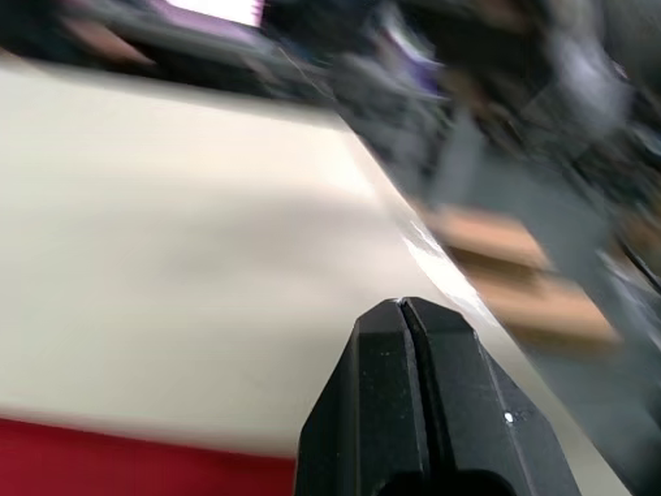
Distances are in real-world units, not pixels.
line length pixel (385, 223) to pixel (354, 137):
27.6 cm
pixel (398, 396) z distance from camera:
6.4 cm
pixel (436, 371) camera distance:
6.7 cm
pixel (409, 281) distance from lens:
33.5 cm
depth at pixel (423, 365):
7.0 cm
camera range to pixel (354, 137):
65.8 cm
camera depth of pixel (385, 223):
41.1 cm
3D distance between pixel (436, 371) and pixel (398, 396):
0.6 cm
